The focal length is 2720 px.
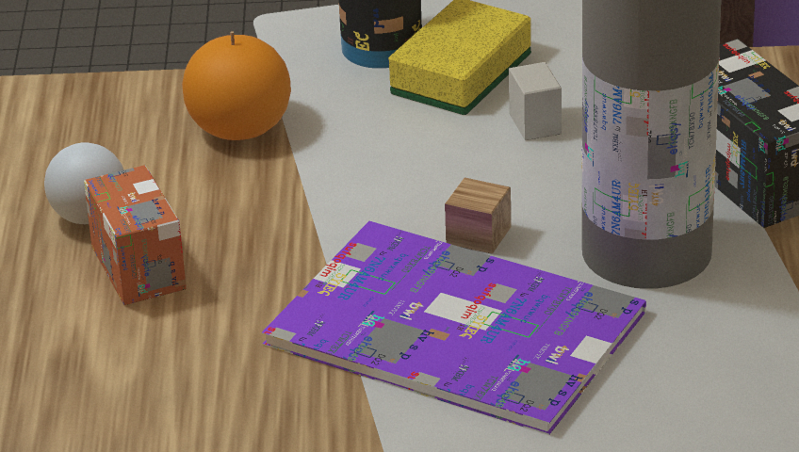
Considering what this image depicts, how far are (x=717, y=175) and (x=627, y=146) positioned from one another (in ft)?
0.54

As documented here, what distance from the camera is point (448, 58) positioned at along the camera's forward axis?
2.00m

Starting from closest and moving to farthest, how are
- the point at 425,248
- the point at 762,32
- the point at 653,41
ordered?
the point at 653,41 → the point at 425,248 → the point at 762,32

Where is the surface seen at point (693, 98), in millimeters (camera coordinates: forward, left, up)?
(1733, -187, 81)

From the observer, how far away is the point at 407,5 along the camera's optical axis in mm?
2030

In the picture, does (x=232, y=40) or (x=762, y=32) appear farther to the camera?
(x=762, y=32)

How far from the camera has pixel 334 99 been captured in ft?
6.62

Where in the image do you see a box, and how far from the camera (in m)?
[757,136], 1.831 m

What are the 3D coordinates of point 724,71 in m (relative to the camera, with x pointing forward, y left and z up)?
(1.898, -0.226, 0.108)

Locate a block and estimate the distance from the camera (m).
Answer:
(535, 101), 1.946 m

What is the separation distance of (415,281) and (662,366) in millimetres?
180

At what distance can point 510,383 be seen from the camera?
1716mm

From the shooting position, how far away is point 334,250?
6.099 feet

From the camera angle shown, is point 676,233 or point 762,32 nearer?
point 676,233

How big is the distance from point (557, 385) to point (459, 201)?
18.5 cm

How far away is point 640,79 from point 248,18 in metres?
2.19

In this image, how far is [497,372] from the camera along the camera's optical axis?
1.73 metres

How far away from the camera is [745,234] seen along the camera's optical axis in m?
1.86

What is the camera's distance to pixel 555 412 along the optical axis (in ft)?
5.54
